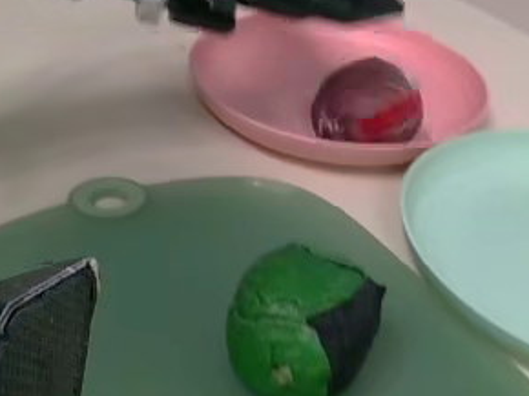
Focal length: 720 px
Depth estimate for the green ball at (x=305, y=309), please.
242 mm.
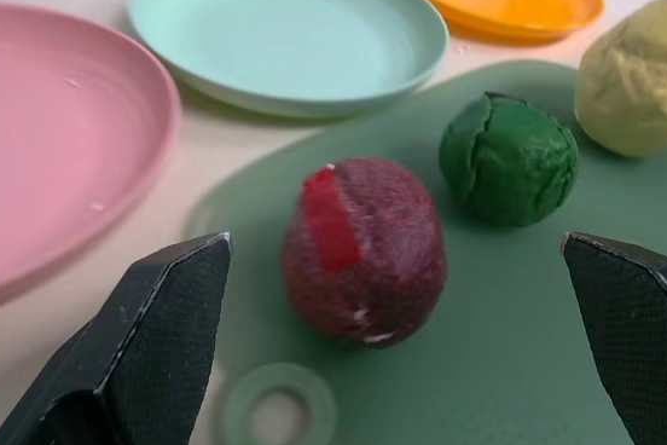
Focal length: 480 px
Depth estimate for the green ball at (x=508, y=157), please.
189 mm.
